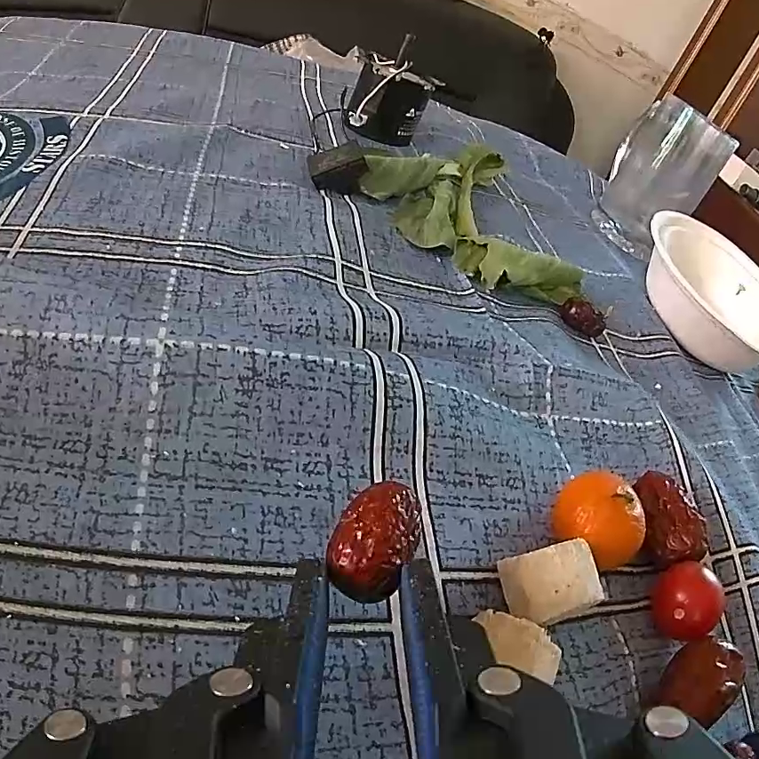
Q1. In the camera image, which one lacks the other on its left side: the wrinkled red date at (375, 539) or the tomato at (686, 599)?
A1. the wrinkled red date

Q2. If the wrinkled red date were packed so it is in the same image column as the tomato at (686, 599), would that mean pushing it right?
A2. yes

